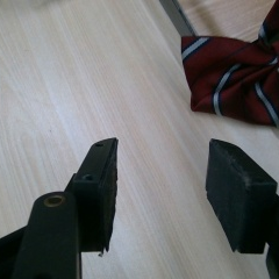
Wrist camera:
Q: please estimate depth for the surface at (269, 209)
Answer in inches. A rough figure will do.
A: around 3 inches
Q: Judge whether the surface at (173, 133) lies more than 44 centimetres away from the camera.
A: no
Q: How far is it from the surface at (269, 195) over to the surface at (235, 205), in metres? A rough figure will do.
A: around 0.01 metres
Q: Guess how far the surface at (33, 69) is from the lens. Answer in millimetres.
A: around 227 millimetres
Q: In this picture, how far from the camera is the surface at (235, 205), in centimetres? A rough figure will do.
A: around 8 centimetres
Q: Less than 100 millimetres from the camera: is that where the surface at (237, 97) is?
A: no
